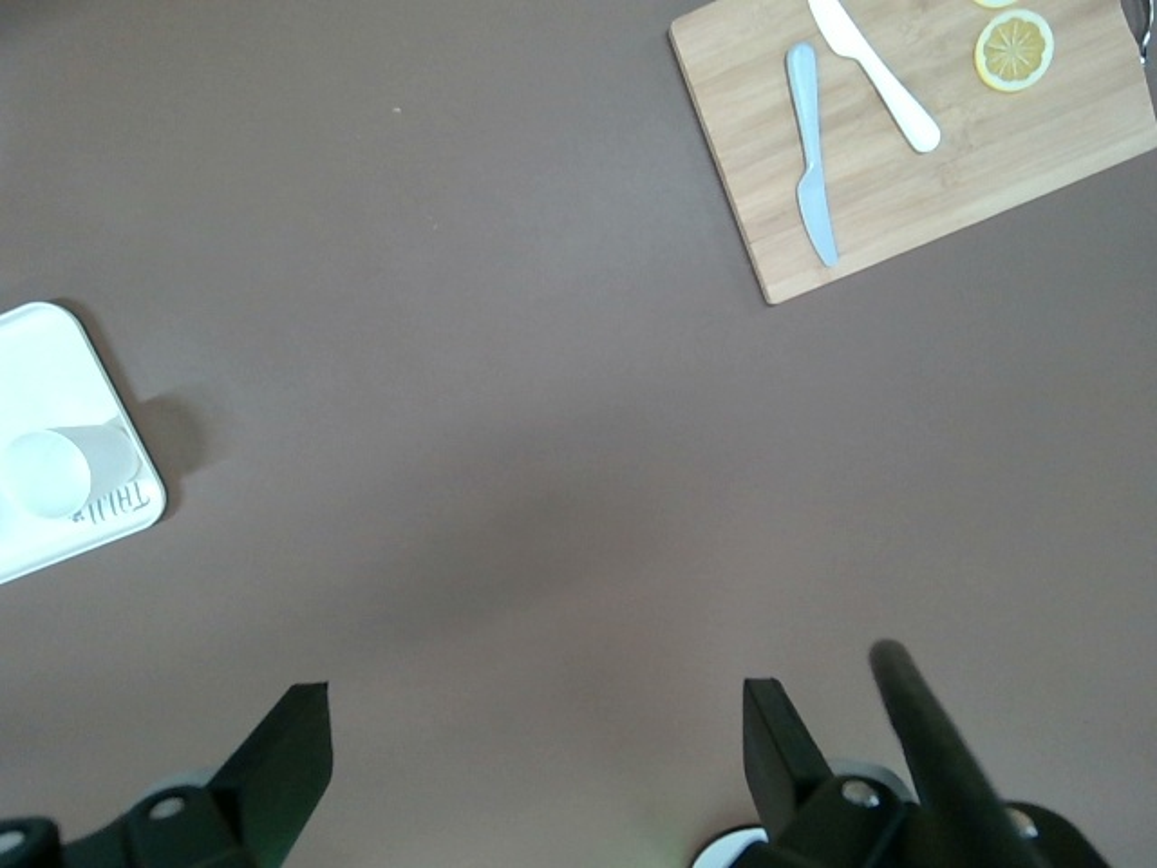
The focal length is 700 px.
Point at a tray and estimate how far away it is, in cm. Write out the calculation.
Location: (37, 353)
Edge pixels: (84, 328), (84, 552)
Apparent span = 552 - 328 = 224 px
Physical span ≈ 21.2 cm
Distance = focal length * physical span / apparent span = 700 * 21.2 / 224 = 66.2 cm
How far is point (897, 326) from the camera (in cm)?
59.9
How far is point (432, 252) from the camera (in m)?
0.60
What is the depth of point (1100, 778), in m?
0.68
